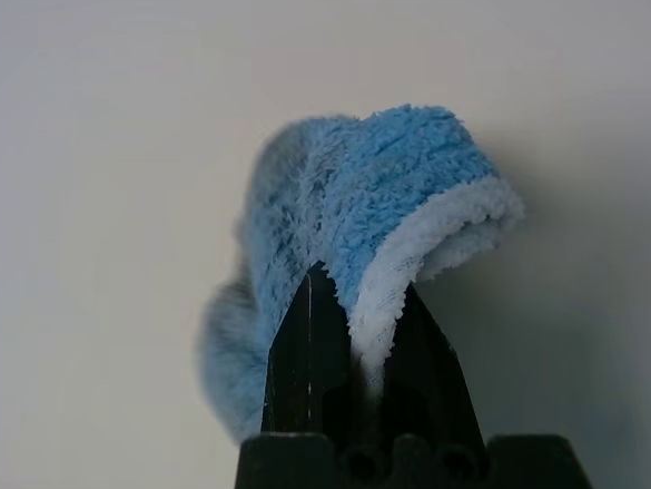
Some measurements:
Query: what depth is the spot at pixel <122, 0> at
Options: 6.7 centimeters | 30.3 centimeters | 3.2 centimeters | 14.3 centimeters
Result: 30.3 centimeters
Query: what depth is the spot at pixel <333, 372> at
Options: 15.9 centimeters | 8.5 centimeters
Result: 8.5 centimeters
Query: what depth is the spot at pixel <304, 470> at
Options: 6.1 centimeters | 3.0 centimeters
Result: 6.1 centimeters
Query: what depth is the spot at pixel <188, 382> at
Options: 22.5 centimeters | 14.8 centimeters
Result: 22.5 centimeters
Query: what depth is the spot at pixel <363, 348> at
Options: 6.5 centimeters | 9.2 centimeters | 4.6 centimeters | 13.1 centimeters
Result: 9.2 centimeters
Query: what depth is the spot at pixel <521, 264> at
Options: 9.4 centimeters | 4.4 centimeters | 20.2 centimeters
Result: 20.2 centimeters
